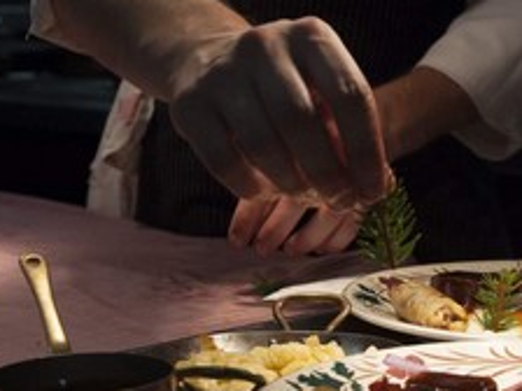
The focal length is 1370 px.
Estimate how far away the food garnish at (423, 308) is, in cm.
133.6
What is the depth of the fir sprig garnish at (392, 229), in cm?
163.7
